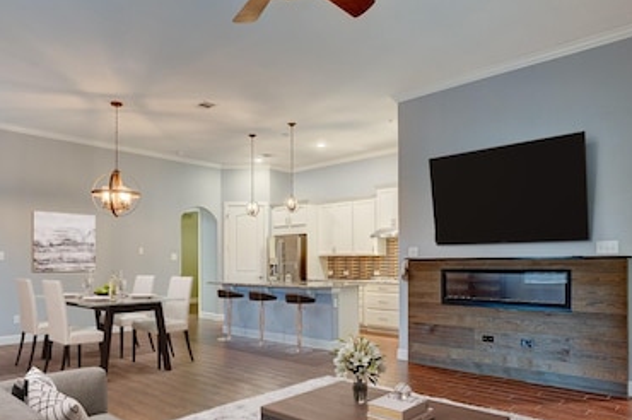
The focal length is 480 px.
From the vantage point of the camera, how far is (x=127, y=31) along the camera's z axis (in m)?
4.28

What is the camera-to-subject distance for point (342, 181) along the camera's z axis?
9.43m

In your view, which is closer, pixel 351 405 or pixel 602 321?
pixel 351 405

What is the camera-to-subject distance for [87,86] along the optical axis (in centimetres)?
545

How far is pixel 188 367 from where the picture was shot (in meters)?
5.13

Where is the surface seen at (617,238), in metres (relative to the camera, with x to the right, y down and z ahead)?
(2.74, 0.28, 4.48)

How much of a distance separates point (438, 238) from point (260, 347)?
9.15 ft

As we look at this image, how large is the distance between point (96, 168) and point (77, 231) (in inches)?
42.5

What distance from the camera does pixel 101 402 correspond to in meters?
2.49

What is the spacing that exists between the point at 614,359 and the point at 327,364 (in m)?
2.78

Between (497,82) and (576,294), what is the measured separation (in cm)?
232

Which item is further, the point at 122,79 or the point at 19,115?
the point at 19,115

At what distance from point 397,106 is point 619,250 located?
308 centimetres

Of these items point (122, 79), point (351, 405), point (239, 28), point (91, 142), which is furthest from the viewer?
point (91, 142)

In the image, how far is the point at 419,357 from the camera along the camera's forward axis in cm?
540

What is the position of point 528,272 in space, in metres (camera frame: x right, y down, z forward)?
(2.11, 0.65, 4.83)

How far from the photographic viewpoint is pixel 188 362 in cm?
540

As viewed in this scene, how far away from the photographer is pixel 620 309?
426 centimetres

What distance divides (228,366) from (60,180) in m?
4.26

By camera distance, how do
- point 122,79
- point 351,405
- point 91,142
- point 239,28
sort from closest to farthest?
point 351,405, point 239,28, point 122,79, point 91,142

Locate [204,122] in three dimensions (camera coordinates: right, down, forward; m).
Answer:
(-1.59, -1.20, 6.91)

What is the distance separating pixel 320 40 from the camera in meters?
4.57
